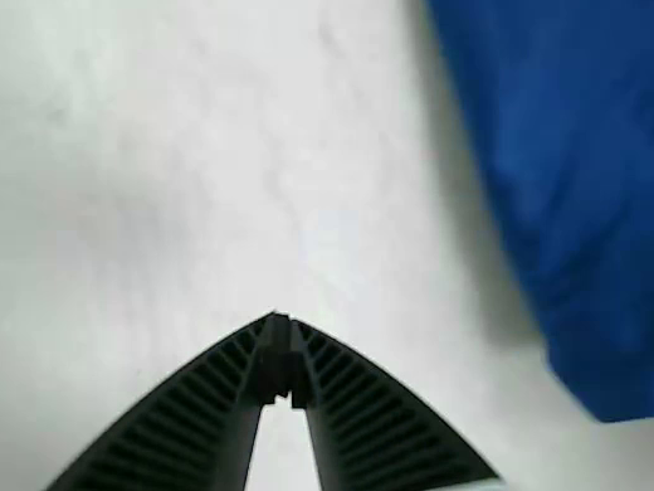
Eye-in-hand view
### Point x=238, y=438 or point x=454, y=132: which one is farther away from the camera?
Point x=454, y=132

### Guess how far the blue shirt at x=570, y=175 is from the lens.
About 166mm

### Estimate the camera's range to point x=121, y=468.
About 84mm

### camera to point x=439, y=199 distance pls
About 181mm

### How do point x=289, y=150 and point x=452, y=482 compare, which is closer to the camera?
Point x=452, y=482

